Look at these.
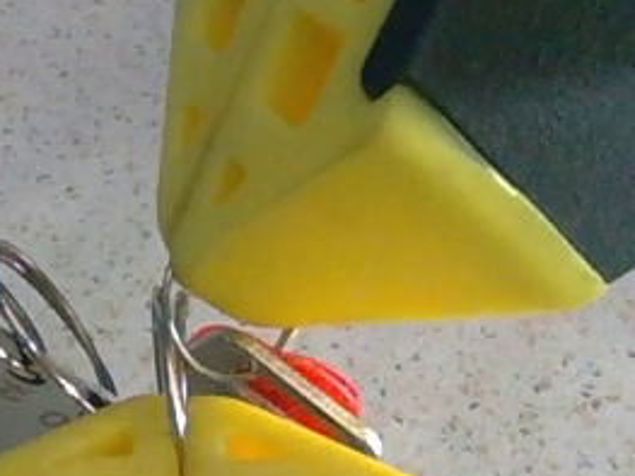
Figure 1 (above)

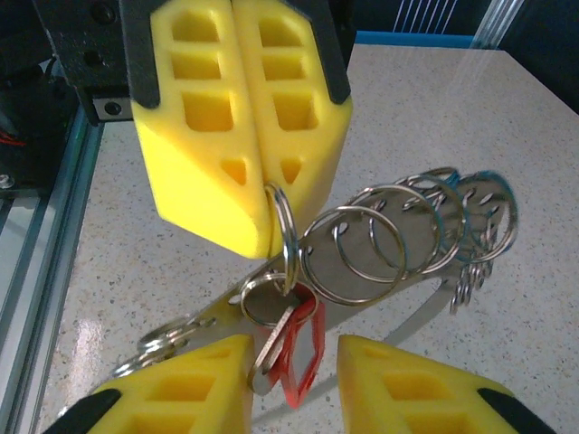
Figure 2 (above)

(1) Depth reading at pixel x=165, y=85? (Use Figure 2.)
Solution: The range from the camera to pixel x=165, y=85 is 7.5 centimetres.
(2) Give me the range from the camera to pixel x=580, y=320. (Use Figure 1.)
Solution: Pixel x=580, y=320 is at a depth of 30.1 centimetres.
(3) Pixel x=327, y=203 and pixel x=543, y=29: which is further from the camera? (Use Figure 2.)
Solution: In terms of distance to the camera, between pixel x=327, y=203 and pixel x=543, y=29 the larger belongs to pixel x=543, y=29.
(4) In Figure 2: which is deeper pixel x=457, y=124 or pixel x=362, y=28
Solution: Of pixel x=457, y=124 and pixel x=362, y=28, the more remote from the camera is pixel x=362, y=28.
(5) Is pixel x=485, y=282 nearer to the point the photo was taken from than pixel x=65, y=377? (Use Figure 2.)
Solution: nope
